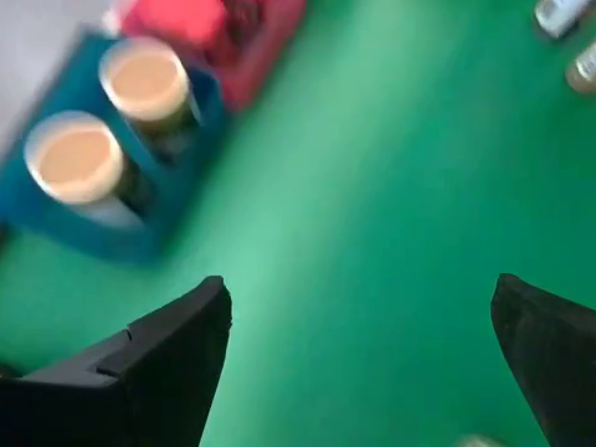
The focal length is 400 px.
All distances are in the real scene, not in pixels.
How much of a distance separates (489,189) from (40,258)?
1.478 ft

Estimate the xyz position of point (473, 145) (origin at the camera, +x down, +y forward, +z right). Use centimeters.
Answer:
(-8.6, 43.3, 19.5)

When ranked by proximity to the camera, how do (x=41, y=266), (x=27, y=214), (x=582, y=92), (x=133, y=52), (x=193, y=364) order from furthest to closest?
(x=582, y=92), (x=41, y=266), (x=27, y=214), (x=133, y=52), (x=193, y=364)

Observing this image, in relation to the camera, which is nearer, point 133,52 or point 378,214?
point 133,52

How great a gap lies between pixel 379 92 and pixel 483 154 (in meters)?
0.135

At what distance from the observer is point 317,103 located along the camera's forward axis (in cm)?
43.9

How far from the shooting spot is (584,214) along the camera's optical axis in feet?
1.364

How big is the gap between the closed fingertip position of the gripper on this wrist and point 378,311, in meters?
0.287

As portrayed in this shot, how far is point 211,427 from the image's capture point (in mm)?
350

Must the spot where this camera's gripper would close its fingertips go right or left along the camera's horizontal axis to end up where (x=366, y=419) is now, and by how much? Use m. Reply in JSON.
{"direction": "right", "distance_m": 0.045}

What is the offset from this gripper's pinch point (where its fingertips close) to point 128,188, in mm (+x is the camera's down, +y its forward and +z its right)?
(-47, 204, -145)

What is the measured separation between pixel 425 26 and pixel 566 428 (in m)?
0.496

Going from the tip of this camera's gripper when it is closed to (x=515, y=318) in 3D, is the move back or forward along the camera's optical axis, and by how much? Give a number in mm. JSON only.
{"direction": "back", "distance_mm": 18}

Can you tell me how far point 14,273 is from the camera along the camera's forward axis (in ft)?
1.240

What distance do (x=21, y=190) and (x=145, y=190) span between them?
117 mm

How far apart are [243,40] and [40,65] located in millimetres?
233

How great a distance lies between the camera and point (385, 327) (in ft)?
1.237

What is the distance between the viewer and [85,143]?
289mm

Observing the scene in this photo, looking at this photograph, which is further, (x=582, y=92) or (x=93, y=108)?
(x=582, y=92)

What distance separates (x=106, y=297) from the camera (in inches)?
14.81

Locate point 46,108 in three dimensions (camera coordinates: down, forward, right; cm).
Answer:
(-10.0, 36.2, -21.8)

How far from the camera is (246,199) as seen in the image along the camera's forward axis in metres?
0.407

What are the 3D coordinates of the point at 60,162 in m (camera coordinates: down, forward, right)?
(-0.042, 0.283, -0.161)

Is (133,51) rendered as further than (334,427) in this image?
No

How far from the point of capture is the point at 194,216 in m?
0.400

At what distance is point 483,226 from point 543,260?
0.071 m

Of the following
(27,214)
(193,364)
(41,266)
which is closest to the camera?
(193,364)
